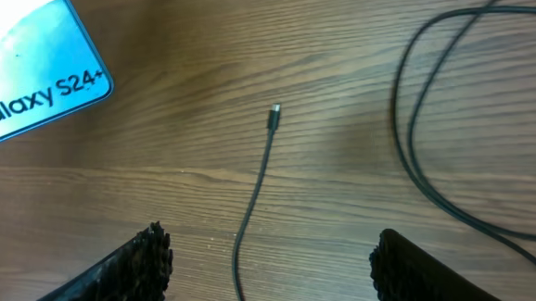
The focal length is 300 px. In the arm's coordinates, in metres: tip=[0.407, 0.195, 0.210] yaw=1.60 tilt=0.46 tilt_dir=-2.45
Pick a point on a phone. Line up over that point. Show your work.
Phone: at (48, 79)
Spot straight below the gripper: (341, 153)
Offset right in the picture ≈ -0.138 m
Offset up in the picture ≈ 0.059 m
Picture right, in the arm's axes = (cos(yaw), sin(yaw)) = (cos(1.60), sin(1.60)) = (-0.029, 1.000)
Picture up, in the arm's axes = (-sin(yaw), cos(yaw)) = (-1.000, -0.029)
Move = offset right * picture right + offset up * picture up = -0.138 * (-0.029, 1.000) + 0.059 * (-1.000, -0.029) = (-0.055, -0.140) m
Target = tip + move = (0.407, 0.195) + (-0.055, -0.140) = (0.352, 0.055) m
Distance to move = sqrt((-0.055)^2 + (-0.140)^2) = 0.150 m
Lined up before the move (within 0.02 m)? 0.150 >= 0.02, so no
